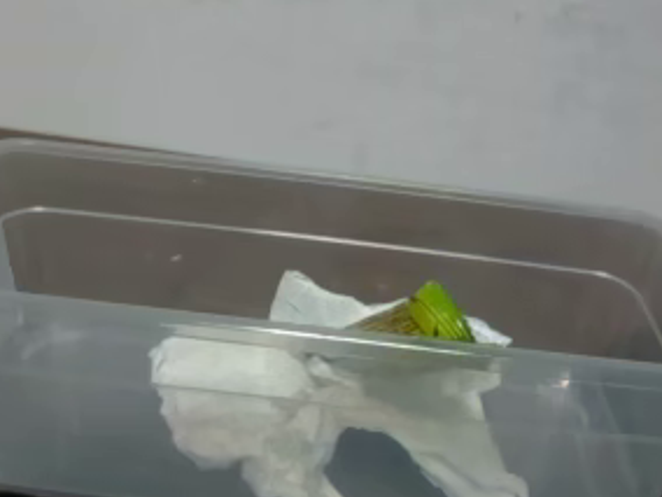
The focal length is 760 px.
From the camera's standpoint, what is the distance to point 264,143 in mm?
631

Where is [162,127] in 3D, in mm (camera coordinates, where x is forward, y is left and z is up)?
(638, 139, 99)

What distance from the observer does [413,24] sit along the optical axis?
57.2 cm

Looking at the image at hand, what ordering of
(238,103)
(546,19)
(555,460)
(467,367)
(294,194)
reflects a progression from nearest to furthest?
1. (467,367)
2. (555,460)
3. (294,194)
4. (546,19)
5. (238,103)

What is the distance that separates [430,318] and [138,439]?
0.124m

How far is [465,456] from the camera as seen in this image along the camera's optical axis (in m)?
0.276

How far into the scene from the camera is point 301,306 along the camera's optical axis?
1.242 ft

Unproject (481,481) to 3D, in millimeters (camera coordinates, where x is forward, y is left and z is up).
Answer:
(287, -58, -90)

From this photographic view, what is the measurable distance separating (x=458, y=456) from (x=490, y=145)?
373 mm

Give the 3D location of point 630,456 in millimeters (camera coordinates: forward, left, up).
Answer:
(266, -108, -75)

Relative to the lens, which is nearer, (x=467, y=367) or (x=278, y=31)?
(x=467, y=367)

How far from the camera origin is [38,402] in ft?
0.918

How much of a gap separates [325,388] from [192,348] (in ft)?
0.156

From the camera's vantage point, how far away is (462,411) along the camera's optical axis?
0.847 feet

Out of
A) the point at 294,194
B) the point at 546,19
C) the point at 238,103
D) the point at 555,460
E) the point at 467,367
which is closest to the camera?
the point at 467,367

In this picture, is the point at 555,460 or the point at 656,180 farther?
the point at 656,180

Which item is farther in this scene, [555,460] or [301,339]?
[555,460]

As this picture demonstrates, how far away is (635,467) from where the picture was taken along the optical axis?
27.0 centimetres

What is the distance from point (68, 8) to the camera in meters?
0.605

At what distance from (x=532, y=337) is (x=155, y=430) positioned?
19.7 cm

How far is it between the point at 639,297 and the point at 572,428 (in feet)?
0.345

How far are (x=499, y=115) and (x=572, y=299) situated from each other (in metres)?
0.258

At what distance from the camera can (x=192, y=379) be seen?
266 mm
